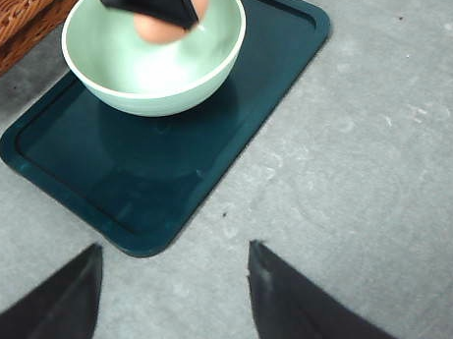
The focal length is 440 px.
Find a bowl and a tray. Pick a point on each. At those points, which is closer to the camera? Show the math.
Bowl: pixel (141, 78), depth ≈ 36.9 cm
Tray: pixel (136, 175), depth ≈ 32.7 cm
Comparison: 32.7 < 36.9
Closer to the camera: tray
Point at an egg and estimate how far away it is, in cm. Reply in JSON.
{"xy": [155, 30], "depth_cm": 31.5}
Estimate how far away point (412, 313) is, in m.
0.267
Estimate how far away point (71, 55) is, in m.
0.320
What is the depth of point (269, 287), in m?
0.100
